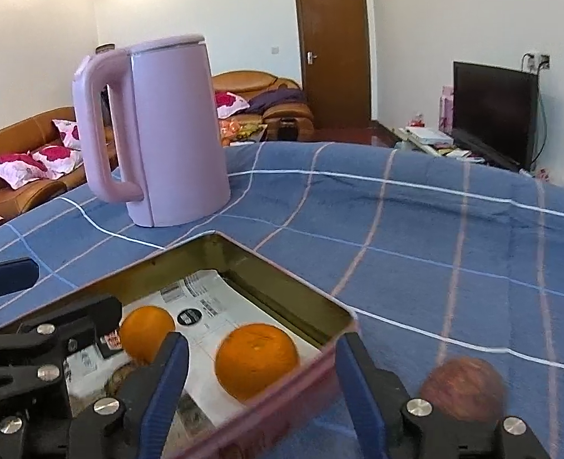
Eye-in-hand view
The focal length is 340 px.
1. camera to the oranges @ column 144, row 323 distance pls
19.3 centimetres.
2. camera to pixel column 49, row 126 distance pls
244.0 centimetres.
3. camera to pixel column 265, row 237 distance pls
34.0 centimetres.
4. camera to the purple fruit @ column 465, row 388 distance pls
12.7 centimetres.
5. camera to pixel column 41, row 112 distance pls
265.8 centimetres.
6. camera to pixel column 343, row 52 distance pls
376.3 centimetres.
